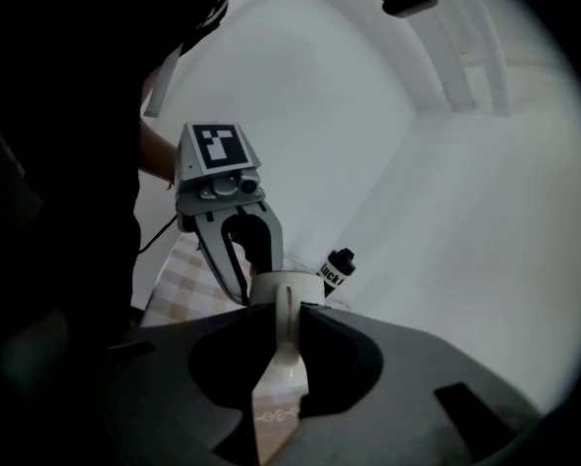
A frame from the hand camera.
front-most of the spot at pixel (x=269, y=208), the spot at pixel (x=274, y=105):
spot at pixel (x=269, y=208)
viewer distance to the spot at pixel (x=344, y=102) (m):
0.469
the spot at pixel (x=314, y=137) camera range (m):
0.512
